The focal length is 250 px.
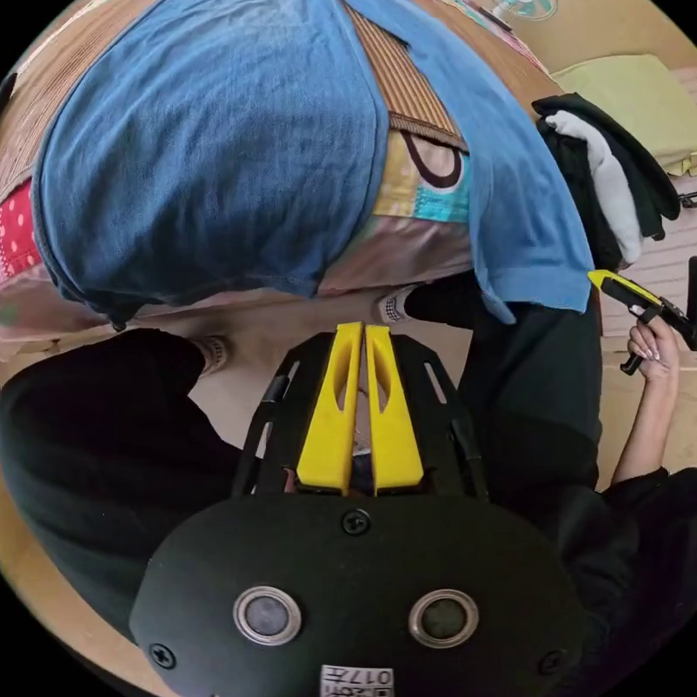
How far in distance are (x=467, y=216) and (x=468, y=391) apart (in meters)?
0.259

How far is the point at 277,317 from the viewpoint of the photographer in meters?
0.716

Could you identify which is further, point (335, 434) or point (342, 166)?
point (342, 166)

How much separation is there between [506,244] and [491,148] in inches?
4.46

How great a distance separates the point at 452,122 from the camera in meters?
0.143

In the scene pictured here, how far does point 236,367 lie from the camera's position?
70.9cm

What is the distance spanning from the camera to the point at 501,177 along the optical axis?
16.9 centimetres

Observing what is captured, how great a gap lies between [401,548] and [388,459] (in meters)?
0.028

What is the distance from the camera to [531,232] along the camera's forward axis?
0.712 feet

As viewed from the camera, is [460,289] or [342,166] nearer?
[342,166]

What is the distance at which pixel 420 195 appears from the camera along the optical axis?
0.163 meters

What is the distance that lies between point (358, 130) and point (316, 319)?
0.641 metres

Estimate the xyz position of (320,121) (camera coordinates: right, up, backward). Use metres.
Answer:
(-0.020, 0.132, -0.106)

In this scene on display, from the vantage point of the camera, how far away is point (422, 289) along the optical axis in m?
0.590

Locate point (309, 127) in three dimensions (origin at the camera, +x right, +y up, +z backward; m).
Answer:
(-0.026, 0.127, -0.107)

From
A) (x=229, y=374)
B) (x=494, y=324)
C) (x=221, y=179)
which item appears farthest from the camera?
(x=229, y=374)

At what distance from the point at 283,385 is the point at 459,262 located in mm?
329

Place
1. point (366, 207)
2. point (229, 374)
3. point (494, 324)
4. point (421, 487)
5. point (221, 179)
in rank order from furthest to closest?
point (229, 374), point (494, 324), point (366, 207), point (221, 179), point (421, 487)

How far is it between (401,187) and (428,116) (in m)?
0.071

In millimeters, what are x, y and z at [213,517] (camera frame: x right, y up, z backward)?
(-34, -42, -48)

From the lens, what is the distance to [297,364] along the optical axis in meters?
0.100

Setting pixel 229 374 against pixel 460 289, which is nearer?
pixel 460 289

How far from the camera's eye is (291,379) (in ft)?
0.309
